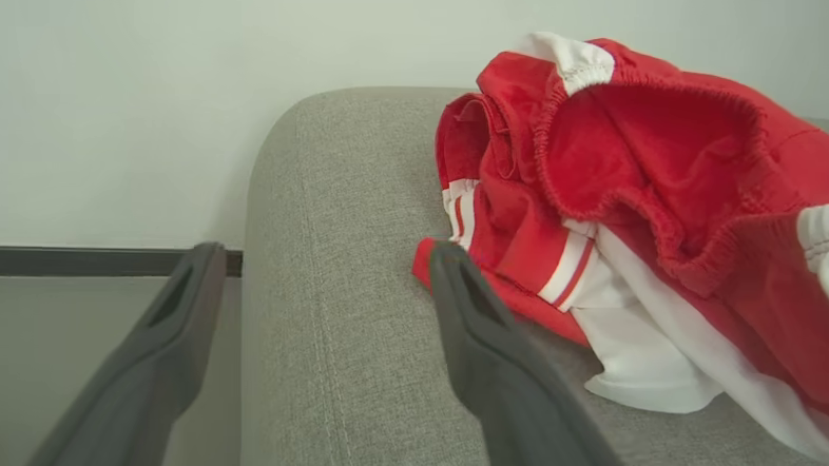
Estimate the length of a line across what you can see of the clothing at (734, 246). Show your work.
Real span ~ 12.8 cm
Edges: (679, 411), (781, 107)
Span in the image = sqrt((781 - 679)**2 + (411 - 107)**2) = 321 px
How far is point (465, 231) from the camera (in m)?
0.282
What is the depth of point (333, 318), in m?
0.275
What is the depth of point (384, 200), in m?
0.333
